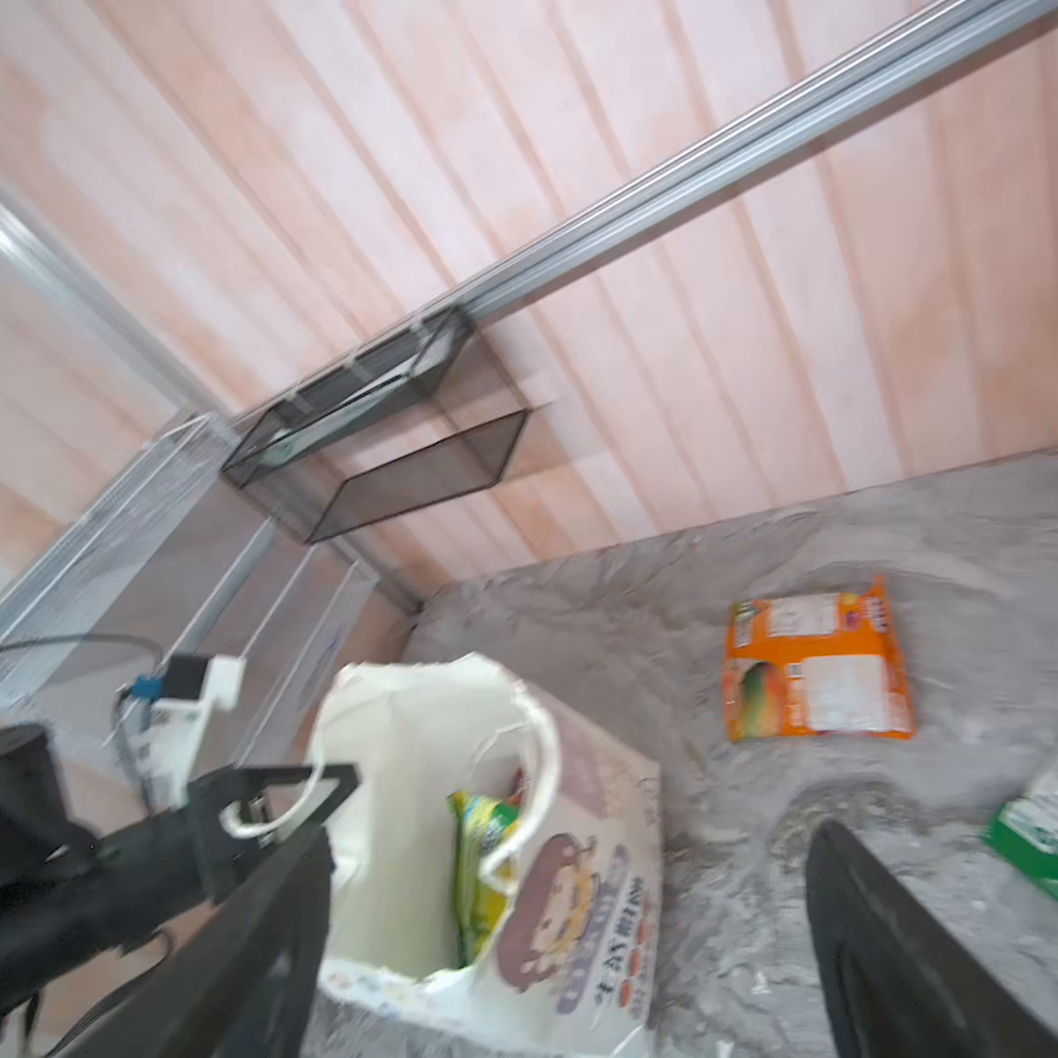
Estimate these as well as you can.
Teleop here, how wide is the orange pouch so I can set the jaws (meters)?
0.156

